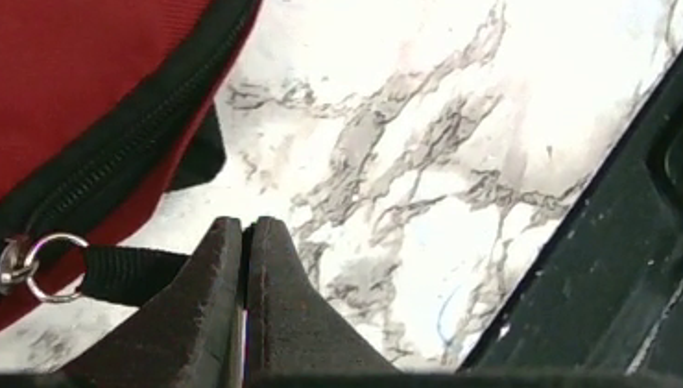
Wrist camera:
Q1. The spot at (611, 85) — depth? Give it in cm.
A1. The spot at (611, 85) sits 32.6 cm from the camera.

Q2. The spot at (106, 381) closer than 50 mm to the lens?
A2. no

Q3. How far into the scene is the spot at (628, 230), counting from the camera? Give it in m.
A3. The spot at (628, 230) has a depth from the camera of 0.333 m.

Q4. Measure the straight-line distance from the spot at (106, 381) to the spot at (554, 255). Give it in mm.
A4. Measured point to point, the spot at (106, 381) and the spot at (554, 255) are 258 mm apart.

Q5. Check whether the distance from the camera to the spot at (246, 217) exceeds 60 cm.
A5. no

